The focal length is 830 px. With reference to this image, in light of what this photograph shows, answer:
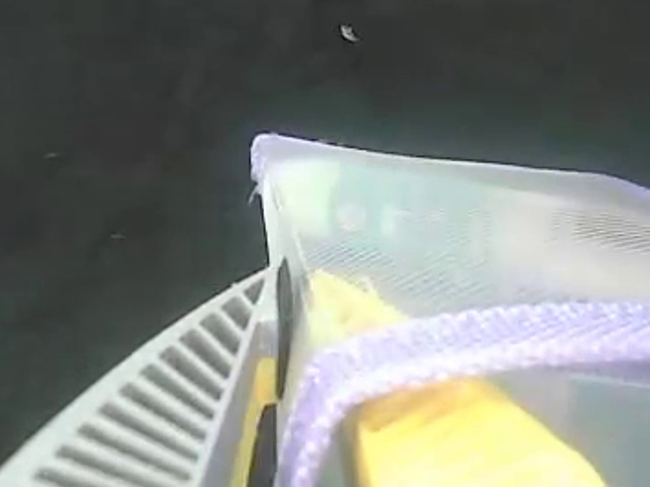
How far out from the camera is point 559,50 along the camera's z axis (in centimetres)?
30.3

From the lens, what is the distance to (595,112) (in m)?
0.30

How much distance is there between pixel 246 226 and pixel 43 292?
0.07m

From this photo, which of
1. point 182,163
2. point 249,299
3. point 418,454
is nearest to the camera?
point 418,454

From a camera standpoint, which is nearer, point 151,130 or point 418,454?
point 418,454

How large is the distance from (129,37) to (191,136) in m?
0.04

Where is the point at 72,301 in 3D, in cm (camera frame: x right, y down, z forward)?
(-8.5, 1.9, 29.1)

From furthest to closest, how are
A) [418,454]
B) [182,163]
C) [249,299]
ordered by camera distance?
[182,163]
[249,299]
[418,454]

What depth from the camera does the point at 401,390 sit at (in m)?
0.10

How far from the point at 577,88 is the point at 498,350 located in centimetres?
22.2

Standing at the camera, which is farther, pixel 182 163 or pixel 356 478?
pixel 182 163

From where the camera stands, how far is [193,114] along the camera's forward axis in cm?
29.6

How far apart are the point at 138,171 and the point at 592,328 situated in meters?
0.21

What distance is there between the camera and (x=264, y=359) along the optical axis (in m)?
0.12

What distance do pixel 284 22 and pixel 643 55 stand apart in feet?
0.45

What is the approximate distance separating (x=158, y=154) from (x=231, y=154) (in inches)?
1.00

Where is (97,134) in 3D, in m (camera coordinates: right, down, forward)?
(-0.079, -0.038, 0.294)

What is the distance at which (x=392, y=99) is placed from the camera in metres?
0.30

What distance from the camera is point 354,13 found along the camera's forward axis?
0.30m

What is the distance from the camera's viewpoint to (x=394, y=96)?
29.9cm

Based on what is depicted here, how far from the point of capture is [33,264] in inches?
11.46

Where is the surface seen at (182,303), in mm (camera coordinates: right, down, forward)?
(-49, 20, 292)

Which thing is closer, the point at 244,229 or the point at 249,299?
the point at 249,299
